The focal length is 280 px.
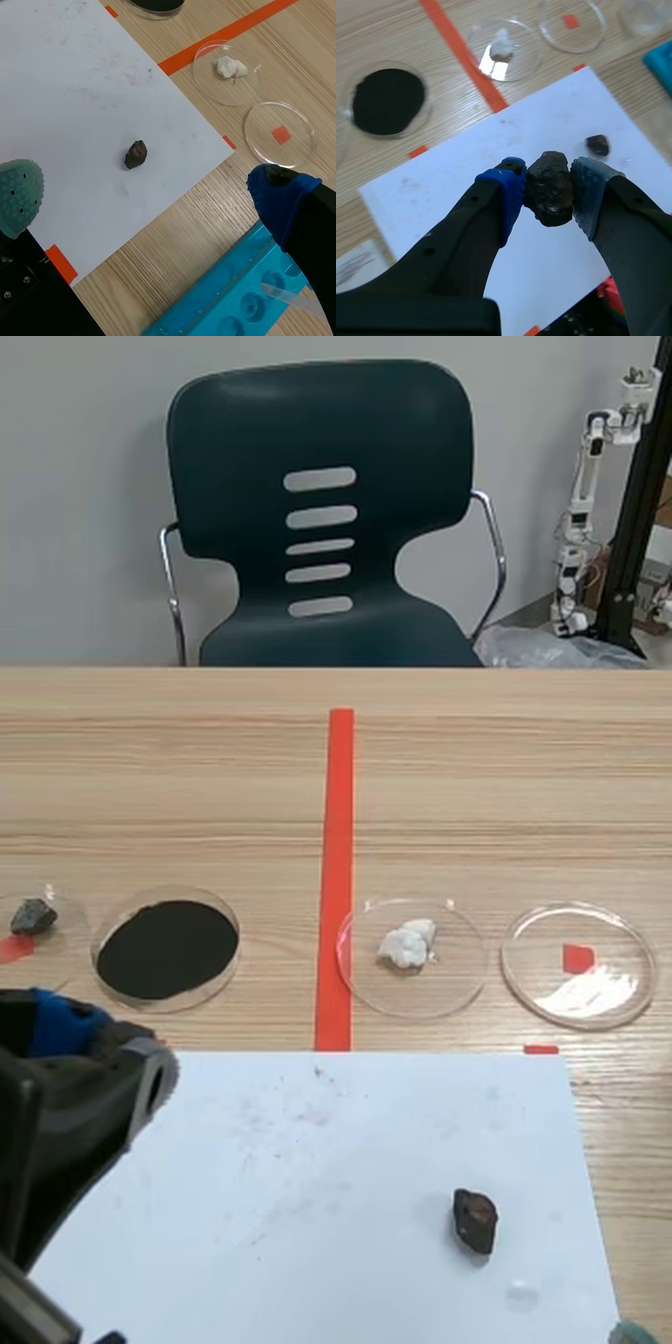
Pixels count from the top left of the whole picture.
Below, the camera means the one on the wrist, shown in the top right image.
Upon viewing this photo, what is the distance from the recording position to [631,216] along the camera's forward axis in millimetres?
92

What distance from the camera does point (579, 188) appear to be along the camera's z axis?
0.423 ft

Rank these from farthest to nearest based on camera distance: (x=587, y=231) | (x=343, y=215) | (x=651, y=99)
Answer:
1. (x=651, y=99)
2. (x=343, y=215)
3. (x=587, y=231)

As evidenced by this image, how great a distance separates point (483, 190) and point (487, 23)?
1.008 feet

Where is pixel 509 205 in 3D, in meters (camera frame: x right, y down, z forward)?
(0.002, 0.016, 0.120)

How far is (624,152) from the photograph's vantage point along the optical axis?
31.0 cm

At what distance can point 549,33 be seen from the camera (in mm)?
352

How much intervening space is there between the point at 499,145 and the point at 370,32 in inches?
8.06

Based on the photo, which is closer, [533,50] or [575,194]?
[575,194]

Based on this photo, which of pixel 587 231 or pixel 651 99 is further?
pixel 651 99

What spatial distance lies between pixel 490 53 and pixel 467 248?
291 mm

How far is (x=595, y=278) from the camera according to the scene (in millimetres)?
268

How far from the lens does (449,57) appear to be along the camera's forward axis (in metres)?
0.33

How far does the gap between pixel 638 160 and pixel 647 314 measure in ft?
0.84

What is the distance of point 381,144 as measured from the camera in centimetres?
29.5

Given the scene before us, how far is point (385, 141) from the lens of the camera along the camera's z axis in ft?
0.97

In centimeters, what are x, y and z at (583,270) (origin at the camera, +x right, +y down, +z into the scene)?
(8.0, 10.3, 27.0)
